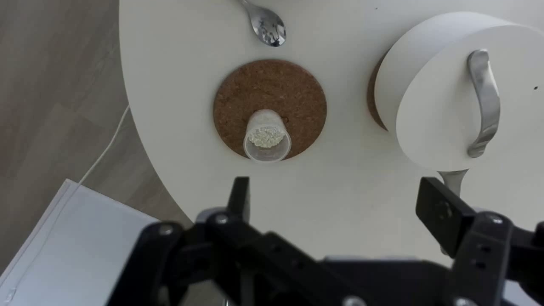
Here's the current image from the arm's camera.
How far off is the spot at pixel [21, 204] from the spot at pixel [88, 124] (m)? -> 0.60 metres
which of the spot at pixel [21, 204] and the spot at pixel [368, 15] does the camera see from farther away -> the spot at pixel [21, 204]
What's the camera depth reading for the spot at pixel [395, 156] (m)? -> 0.59 metres
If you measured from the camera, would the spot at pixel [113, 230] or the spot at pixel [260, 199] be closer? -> the spot at pixel [260, 199]
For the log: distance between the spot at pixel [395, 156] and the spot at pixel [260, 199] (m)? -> 0.27 metres
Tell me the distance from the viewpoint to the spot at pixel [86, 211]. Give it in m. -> 1.42 metres
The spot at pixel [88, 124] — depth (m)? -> 1.29 metres
